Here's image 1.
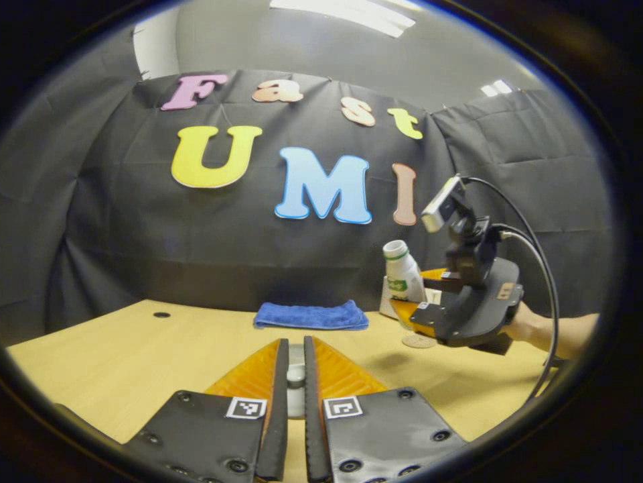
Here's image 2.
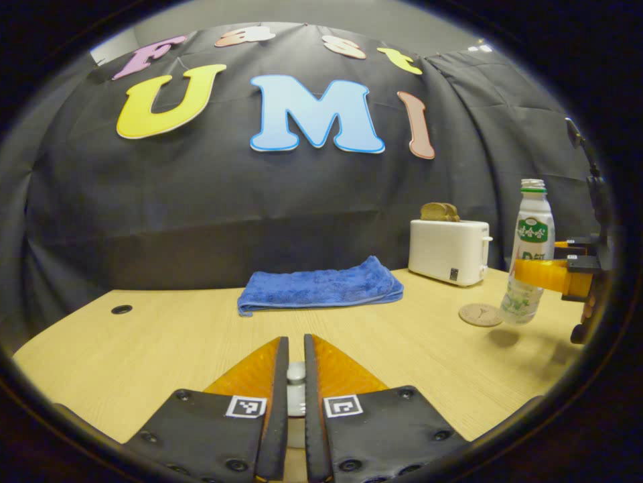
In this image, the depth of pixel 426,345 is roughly 0.252 m.
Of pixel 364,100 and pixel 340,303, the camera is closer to pixel 340,303.
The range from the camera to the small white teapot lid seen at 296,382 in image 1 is 0.081 m.
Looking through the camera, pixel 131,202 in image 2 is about 0.370 m away.
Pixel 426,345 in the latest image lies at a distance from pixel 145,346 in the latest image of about 0.434 m.
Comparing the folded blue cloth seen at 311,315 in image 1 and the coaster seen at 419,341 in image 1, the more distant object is the folded blue cloth.
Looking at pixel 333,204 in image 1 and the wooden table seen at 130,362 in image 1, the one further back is pixel 333,204 in image 1.
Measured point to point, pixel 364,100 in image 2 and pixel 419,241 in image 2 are 0.519 m apart.
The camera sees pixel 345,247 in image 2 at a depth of 0.570 m.
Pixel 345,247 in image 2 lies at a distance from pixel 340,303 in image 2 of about 0.203 m.
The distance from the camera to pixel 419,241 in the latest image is 0.566 m.
